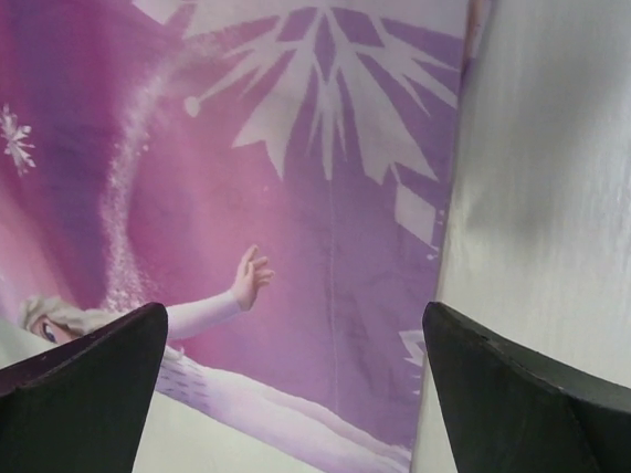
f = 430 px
pixel (109, 166) depth (centimetres) = 24
more distant: pixel (271, 182) or pixel (590, 65) = pixel (271, 182)
pixel (471, 134) distance from lens (centimetres) = 15
pixel (231, 111) z distance from camera (centimetres) = 19
